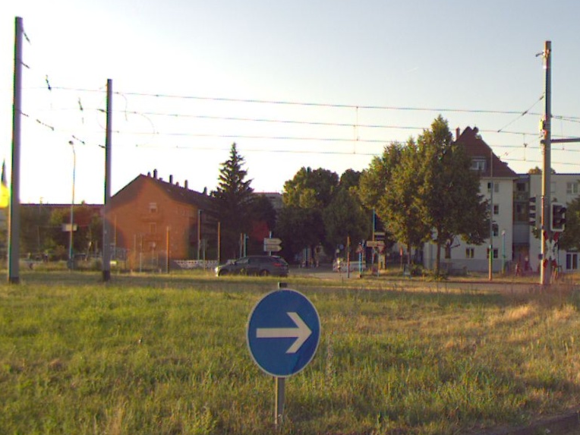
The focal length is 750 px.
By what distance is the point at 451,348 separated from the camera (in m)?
8.83

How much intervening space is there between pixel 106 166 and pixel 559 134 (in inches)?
773

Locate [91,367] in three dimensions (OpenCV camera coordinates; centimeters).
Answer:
(-182, 134, 713)

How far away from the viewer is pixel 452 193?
55.0 m

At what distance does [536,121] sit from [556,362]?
19.2 meters

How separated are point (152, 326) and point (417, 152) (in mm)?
48876

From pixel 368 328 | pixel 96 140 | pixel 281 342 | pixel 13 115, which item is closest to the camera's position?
pixel 281 342

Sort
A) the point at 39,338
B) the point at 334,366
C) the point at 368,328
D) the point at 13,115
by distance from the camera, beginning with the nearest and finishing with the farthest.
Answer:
the point at 334,366 → the point at 39,338 → the point at 368,328 → the point at 13,115

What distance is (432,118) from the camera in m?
58.8

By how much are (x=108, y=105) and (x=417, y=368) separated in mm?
29284

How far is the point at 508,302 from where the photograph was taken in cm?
1655

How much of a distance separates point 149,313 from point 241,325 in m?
6.73

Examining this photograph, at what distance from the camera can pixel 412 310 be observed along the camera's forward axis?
14.5 metres

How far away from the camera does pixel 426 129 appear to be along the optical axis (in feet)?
191

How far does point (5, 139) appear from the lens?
2558 centimetres

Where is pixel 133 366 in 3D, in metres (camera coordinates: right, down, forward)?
(-1.43, 1.33, 7.11)

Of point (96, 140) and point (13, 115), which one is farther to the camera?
point (96, 140)

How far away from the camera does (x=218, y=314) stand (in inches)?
456

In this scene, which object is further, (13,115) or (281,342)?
(13,115)

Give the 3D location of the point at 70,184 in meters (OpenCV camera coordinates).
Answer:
(-17.79, -2.51, 63.62)

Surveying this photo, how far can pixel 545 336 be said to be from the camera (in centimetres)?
1050

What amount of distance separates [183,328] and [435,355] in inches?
136
